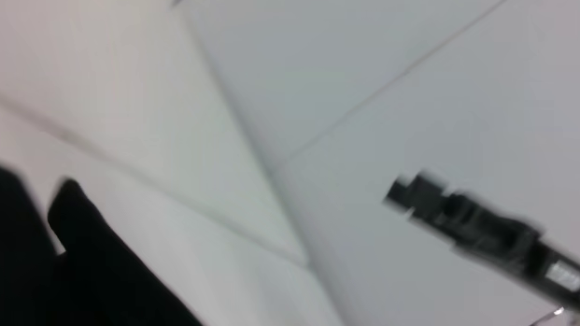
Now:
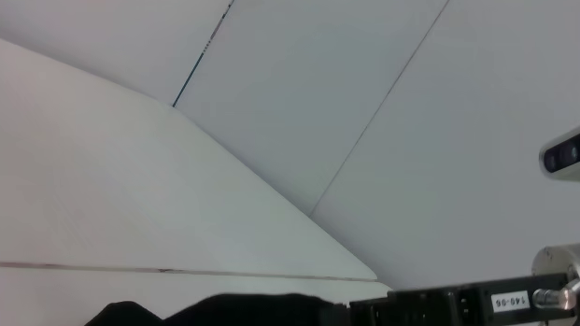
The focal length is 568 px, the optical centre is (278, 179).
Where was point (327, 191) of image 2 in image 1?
[298, 144]
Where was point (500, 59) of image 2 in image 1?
[532, 73]
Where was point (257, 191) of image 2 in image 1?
[224, 114]
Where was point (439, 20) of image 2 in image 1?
[486, 9]
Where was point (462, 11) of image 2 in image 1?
[514, 9]
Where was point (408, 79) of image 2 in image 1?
[428, 60]
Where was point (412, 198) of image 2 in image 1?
[382, 183]
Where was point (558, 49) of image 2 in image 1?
out of view
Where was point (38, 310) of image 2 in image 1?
out of view
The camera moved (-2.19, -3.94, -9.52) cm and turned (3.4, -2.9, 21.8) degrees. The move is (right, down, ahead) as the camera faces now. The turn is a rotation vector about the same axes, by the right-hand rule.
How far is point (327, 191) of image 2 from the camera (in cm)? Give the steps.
Match in image 1: (298, 144)
Lens distortion: small
Without the rotation = (298, 144) rotated by (-3.4, 2.9, -21.8) degrees = (318, 167)
Disparity in y = 167 - 191 = -24 px
Pixels from centre = 167 - 179 = -12 px
Depth = (focal length · move down - pixels from centre · move ahead) / disparity = (568 · (-3.94) - (-12) · (-9.52)) / (-24) = (-2237.92 - 114.24) / (-24) = -2352.16 / (-24) = 98.0 cm
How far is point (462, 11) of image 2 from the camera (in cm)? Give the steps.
Match in image 1: (514, 9)
Lens distortion: small
Without the rotation = (514, 9) rotated by (-3.4, 2.9, -21.8) degrees = (468, -39)
Disparity in y = -39 - 11 = -50 px
Pixels from centre = -39 - 179 = -218 px
Depth = (focal length · move down - pixels from centre · move ahead) / disparity = (568 · (-3.94) - (-218) · (-9.52)) / (-50) = (-2237.92 - 2075.36) / (-50) = -4313.28 / (-50) = 86.3 cm
